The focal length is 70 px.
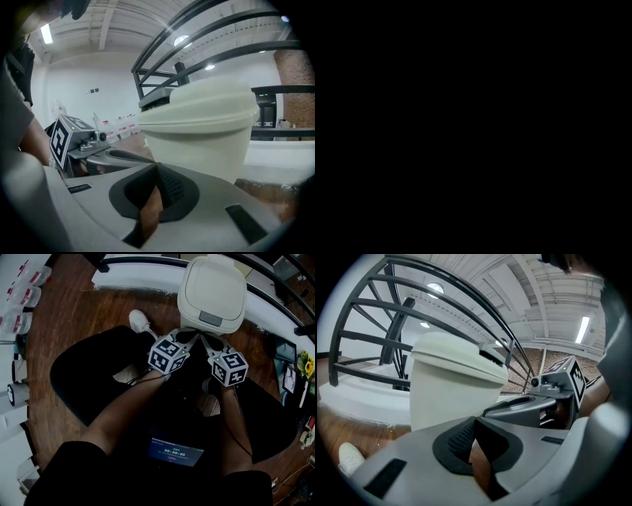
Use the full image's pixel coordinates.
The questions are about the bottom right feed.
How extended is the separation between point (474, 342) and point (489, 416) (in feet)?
1.884

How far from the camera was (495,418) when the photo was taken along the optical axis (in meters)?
0.080

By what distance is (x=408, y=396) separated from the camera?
41.5cm

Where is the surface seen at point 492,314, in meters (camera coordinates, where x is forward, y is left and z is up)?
(0.573, -0.171, 0.636)

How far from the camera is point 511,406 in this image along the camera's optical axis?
9.1 cm

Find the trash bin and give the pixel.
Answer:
(452, 382)

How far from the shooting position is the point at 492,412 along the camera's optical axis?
86 mm

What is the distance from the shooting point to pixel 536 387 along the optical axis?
0.115 meters

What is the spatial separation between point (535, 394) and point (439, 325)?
53.6 centimetres

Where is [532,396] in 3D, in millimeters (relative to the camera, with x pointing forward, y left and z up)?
(115, -105, -30)

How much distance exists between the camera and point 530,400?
0.315ft

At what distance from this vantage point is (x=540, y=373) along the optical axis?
10.371ft

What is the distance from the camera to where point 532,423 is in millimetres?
70

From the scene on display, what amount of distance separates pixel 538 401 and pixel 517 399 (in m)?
0.043
